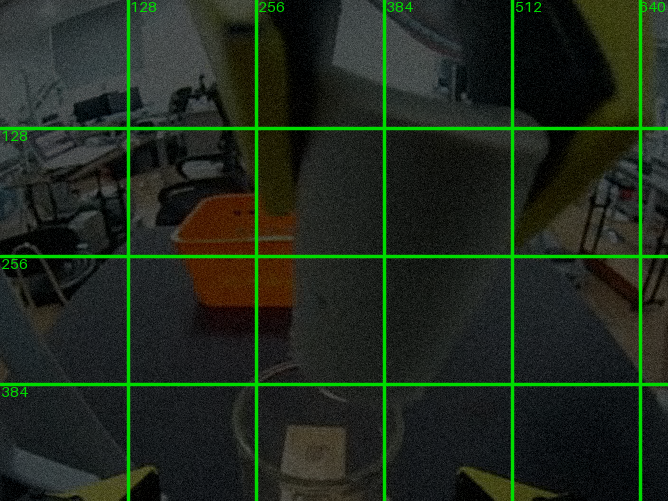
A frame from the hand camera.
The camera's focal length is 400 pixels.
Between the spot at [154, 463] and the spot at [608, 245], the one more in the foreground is the spot at [154, 463].
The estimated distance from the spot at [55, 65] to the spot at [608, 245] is 7.1 metres.
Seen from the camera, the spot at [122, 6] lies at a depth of 4.3 metres.
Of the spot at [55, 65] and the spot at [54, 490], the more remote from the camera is the spot at [55, 65].
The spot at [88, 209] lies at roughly 2.4 metres from the camera.
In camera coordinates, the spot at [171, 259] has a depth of 0.5 metres.
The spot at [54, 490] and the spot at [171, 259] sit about 0.4 metres from each other.
